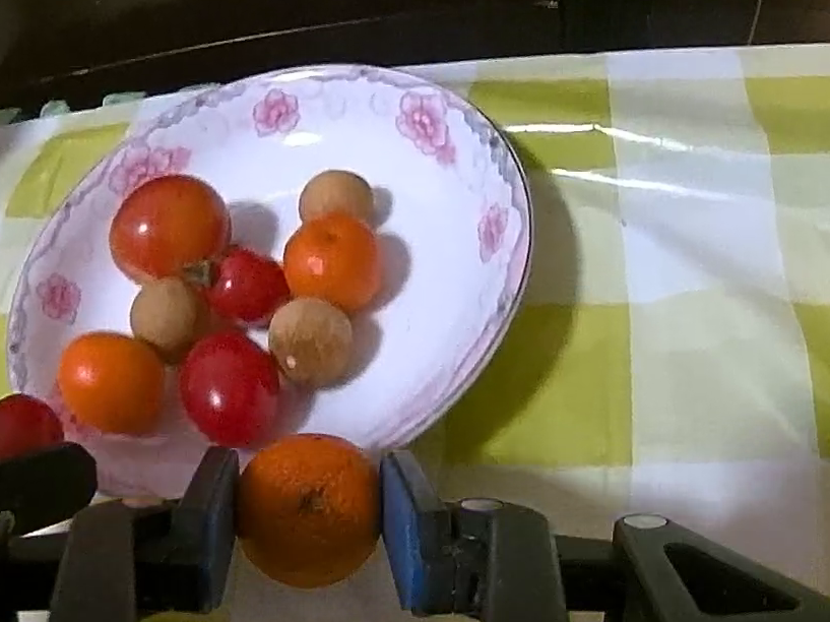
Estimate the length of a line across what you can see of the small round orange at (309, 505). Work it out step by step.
True size ≈ 2.9 cm
Endpoints: (309, 434), (309, 587)
Size in the image = 587 − 434 = 153 px
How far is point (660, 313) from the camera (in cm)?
21.9
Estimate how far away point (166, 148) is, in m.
0.307
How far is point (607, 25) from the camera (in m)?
0.357
